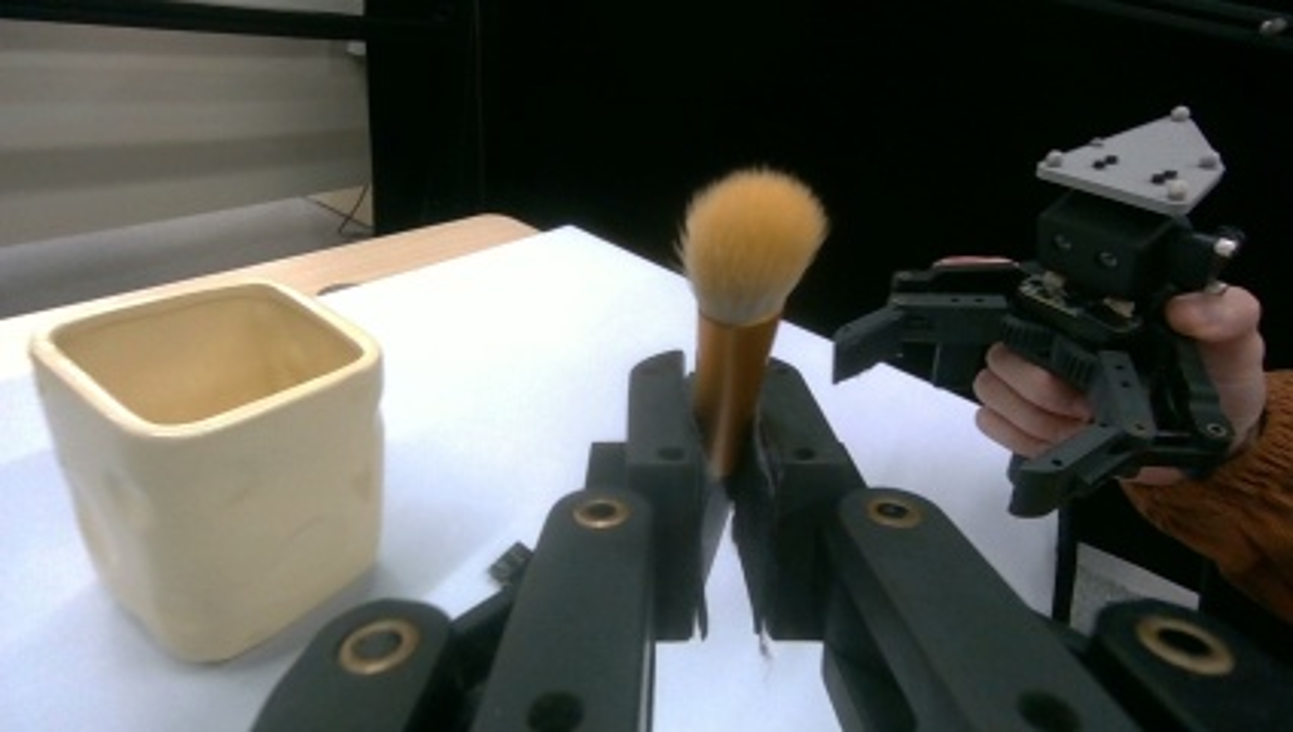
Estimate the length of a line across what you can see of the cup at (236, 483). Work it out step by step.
Physical span ≈ 12.9 cm
Opposite edges: (189, 293), (274, 634)
Span in pixels = √((274 − 189)² + (634 − 293)²) = 351 px
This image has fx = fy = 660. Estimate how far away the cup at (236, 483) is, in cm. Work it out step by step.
Distance = focal length × physical span / span in pixels = 660 × 12.9 / 351 = 24.3 cm
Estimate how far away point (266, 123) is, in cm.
149.7
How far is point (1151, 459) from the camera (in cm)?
21.8
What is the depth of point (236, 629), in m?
0.226
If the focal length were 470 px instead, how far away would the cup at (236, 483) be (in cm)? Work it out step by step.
Distance = focal length × physical span / span in pixels = 470 × 12.9 / 351 = 17.3 cm
